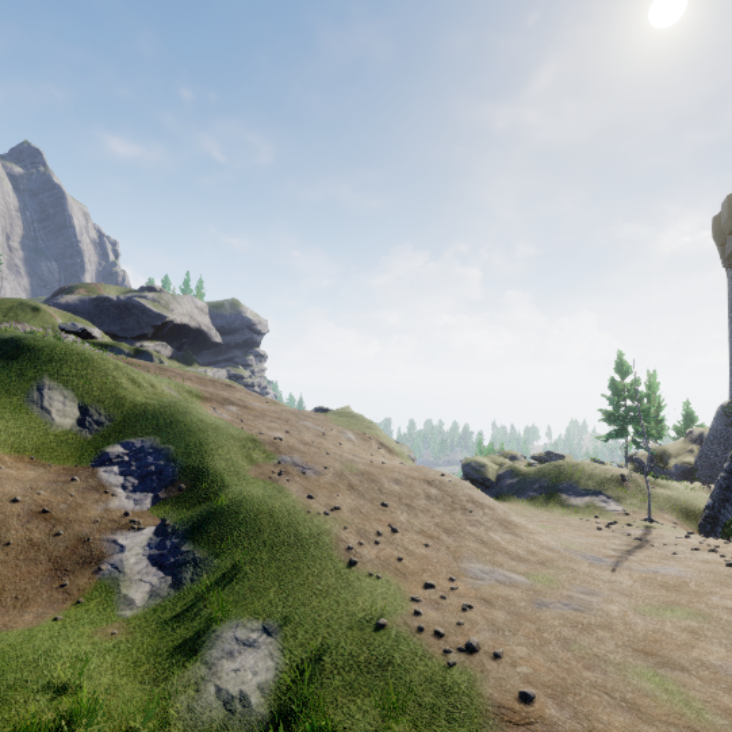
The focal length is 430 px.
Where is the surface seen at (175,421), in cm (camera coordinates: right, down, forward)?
(-992, 296, 2210)

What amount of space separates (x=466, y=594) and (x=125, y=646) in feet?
28.8

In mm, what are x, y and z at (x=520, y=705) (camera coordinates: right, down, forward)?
(2783, 6177, 7737)

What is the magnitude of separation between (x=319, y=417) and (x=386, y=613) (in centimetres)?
2049

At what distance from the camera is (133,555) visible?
13.3 meters

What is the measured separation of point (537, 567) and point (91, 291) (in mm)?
75053

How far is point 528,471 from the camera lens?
34.5 meters

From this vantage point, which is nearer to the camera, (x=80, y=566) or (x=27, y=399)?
(x=80, y=566)

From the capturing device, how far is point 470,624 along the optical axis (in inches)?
413

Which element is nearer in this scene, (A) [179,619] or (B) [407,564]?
(A) [179,619]

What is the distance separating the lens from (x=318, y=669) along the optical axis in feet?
30.2

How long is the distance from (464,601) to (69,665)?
30.8ft

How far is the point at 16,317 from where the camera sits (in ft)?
152

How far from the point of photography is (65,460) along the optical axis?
18.9m

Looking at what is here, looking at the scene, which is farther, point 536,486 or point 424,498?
point 536,486

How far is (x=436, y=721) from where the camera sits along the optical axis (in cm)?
767

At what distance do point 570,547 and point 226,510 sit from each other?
43.9 feet

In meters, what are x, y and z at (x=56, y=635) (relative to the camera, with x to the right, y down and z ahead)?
(-7.19, 6.27, 9.66)

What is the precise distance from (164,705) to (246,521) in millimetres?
6355

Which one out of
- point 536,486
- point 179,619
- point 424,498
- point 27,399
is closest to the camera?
point 179,619

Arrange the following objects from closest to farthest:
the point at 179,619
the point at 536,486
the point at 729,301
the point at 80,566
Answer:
the point at 179,619
the point at 80,566
the point at 536,486
the point at 729,301

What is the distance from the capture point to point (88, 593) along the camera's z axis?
11677mm

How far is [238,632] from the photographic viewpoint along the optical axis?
402 inches
